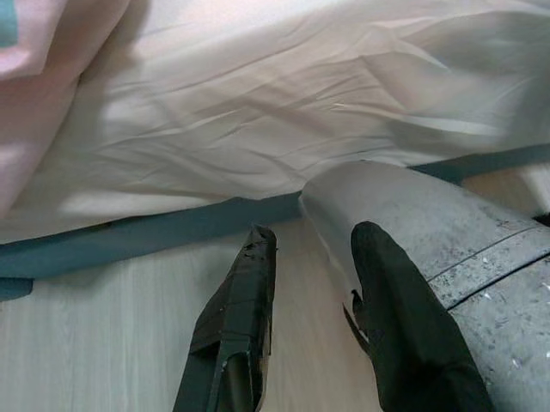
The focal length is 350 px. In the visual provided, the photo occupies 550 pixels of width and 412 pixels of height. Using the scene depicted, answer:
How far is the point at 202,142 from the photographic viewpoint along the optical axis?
288 millimetres

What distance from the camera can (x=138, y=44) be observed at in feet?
0.760

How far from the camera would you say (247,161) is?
0.313m

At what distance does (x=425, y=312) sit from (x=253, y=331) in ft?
0.111

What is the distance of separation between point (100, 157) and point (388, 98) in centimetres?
24.7

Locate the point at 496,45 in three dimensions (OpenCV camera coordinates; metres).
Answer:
(0.155, -0.117, 0.249)

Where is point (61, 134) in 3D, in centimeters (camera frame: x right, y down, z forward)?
(-17.1, -5.9, 27.3)

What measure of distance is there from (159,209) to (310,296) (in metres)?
0.279

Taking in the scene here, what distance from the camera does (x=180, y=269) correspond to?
2.046 feet

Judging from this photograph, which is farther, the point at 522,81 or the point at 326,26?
the point at 522,81

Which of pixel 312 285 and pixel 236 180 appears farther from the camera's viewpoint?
pixel 312 285

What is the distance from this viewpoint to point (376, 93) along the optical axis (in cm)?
27.2

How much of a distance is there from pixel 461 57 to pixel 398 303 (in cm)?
24.8

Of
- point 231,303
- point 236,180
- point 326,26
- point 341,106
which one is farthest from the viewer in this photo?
point 236,180

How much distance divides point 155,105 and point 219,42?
67 mm

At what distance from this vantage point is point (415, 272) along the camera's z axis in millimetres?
79

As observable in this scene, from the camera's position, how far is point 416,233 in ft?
0.476

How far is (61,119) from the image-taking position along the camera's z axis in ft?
0.834

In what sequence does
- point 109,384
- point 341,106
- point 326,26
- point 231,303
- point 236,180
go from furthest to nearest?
point 109,384 > point 236,180 > point 341,106 > point 326,26 > point 231,303

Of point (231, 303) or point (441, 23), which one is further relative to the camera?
point (441, 23)

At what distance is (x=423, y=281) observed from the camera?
76 millimetres

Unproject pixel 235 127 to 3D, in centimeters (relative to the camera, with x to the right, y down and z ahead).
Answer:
(-3.4, -6.5, 27.9)

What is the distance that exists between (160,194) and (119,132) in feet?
0.362
